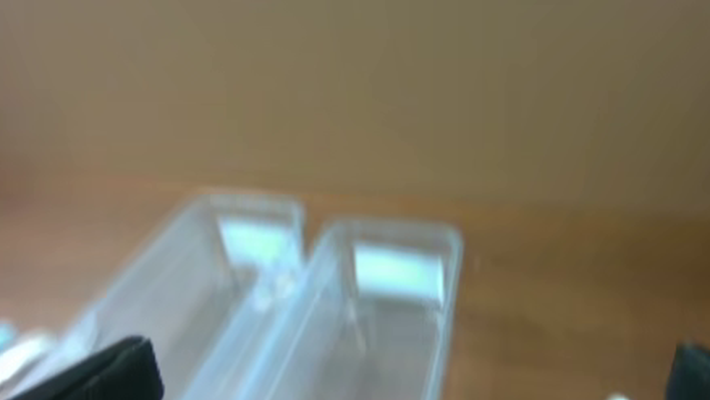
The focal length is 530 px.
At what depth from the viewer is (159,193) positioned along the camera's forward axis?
74.3 centimetres

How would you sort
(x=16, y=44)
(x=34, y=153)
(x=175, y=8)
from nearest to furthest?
(x=175, y=8)
(x=16, y=44)
(x=34, y=153)

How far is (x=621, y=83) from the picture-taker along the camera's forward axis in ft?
1.678

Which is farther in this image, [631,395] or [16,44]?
[16,44]

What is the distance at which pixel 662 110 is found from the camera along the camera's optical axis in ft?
1.690

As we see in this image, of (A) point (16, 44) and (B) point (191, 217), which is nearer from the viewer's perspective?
(B) point (191, 217)

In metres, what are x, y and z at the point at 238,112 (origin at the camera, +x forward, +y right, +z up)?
(0.705, -0.151, 0.116)

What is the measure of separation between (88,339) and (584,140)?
52.2 centimetres

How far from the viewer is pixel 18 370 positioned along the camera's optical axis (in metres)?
0.534

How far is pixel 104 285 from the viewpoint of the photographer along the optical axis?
61.2cm

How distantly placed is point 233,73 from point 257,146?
0.361ft

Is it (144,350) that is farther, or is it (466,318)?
(466,318)

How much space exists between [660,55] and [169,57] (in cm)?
57.4

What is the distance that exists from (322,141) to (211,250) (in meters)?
0.199

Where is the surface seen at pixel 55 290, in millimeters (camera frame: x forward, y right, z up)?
(615, -324, -98)

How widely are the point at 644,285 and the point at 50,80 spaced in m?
0.810

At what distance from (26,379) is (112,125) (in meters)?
0.389

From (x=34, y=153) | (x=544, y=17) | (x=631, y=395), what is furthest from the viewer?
(x=34, y=153)

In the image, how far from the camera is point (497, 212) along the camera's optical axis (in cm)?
62.3

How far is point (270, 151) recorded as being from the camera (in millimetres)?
734

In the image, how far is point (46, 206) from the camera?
29.51 inches

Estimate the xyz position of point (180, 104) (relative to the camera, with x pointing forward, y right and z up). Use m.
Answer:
(0.728, -0.232, 0.130)

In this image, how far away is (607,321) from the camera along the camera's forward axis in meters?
0.482
